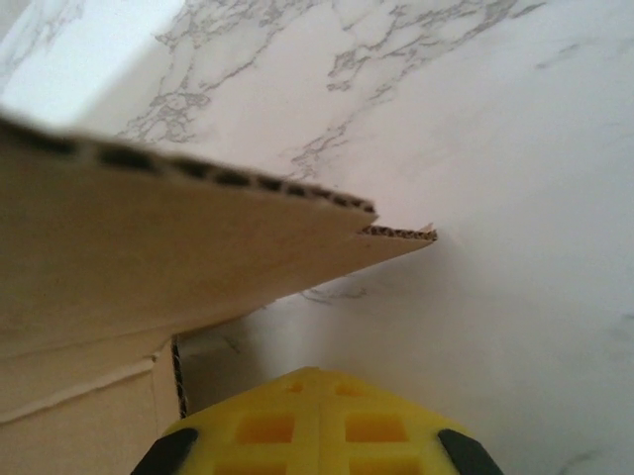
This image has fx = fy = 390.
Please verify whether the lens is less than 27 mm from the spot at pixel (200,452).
no

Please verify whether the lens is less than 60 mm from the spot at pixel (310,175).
no

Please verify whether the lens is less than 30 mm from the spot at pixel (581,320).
no

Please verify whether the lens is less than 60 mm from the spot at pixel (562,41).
no

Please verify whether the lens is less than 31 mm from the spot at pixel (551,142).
no

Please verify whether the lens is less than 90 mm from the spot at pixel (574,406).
yes

